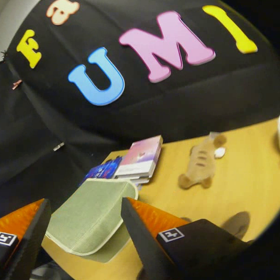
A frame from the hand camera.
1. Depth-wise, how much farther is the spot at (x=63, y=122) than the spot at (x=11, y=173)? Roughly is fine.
13 inches
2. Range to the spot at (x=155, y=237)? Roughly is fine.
3 inches
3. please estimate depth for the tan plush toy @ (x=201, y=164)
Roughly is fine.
18 inches
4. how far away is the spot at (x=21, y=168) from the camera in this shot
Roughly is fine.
31 inches
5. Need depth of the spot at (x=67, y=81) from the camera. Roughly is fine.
32 inches
